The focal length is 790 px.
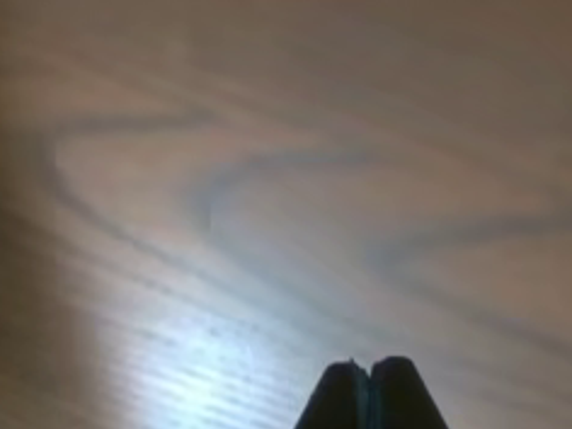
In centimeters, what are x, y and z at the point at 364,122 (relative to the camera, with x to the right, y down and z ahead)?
(3.8, -4.3, 36.7)

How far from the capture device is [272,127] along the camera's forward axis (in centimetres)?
38.1

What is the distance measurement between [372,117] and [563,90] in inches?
3.47

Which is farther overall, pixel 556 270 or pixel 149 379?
pixel 149 379

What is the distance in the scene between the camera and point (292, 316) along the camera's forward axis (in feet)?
1.249

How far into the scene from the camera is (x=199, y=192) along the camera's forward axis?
15.51 inches

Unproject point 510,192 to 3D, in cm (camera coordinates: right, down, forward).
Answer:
(10.1, -1.0, 34.7)

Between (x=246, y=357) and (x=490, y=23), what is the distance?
195 mm

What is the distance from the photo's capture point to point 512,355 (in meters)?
0.349

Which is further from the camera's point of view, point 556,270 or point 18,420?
point 18,420

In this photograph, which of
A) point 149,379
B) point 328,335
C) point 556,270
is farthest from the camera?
point 149,379

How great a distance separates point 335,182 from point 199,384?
11.8 cm

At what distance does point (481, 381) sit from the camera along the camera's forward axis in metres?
0.354

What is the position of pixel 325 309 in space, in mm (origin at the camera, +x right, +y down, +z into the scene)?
(20, 44, 375)

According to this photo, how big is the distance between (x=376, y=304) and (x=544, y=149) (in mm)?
104

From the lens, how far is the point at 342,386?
0.086 m

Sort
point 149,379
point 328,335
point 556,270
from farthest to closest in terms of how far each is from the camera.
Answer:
point 149,379 > point 328,335 > point 556,270

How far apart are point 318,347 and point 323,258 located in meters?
0.042

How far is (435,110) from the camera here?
1.168 feet

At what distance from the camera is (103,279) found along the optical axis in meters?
0.412

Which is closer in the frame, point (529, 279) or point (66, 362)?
point (529, 279)

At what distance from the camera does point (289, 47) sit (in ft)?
1.238

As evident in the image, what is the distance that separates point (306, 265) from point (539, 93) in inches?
5.28
